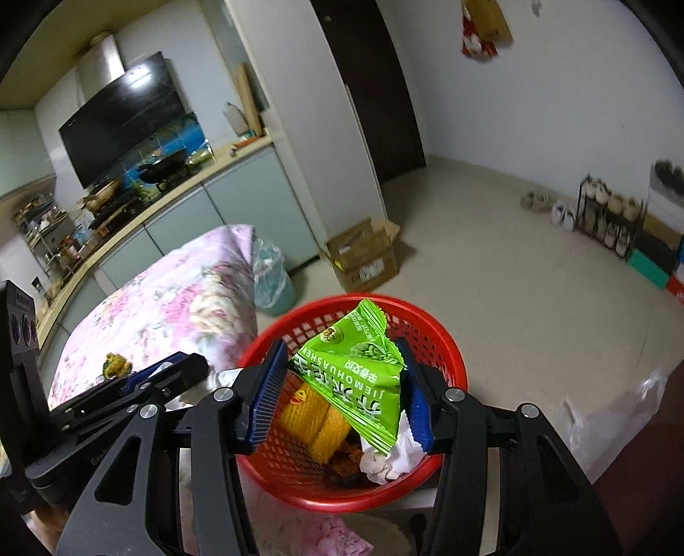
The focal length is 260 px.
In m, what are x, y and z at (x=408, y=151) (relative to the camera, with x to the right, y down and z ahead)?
(0.608, -1.151, 2.091)

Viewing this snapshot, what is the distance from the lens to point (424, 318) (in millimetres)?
224

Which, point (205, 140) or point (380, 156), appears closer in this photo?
point (205, 140)

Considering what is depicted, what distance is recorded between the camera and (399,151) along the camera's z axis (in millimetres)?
2057

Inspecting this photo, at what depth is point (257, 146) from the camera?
1077mm

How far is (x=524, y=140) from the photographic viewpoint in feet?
4.017

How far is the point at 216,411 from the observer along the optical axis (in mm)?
66

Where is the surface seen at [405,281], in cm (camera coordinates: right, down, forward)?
(30.5, 0.3, 120.8)

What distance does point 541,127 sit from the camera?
1.035 m

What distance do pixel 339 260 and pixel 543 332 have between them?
2.936ft

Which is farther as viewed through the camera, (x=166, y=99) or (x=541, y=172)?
(x=541, y=172)

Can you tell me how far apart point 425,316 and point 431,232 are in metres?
1.323

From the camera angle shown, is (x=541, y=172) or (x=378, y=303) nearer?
(x=378, y=303)

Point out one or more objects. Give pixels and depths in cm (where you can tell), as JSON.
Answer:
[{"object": "bedcover", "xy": [171, 299], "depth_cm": 36.4}, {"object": "bright green foil snack packet", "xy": [359, 377], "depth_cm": 8.9}, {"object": "yellow mesh fruit sleeve", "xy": [312, 423]}, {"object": "brown cardboard box", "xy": [363, 256], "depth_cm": 112.6}, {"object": "basket", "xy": [448, 338], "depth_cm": 20.1}, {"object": "small yellow-green scrap", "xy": [114, 365]}]

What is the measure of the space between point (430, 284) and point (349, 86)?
1.597 meters

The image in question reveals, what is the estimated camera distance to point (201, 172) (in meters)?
1.037

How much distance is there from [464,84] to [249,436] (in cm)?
210.1

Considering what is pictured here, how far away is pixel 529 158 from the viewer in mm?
1270
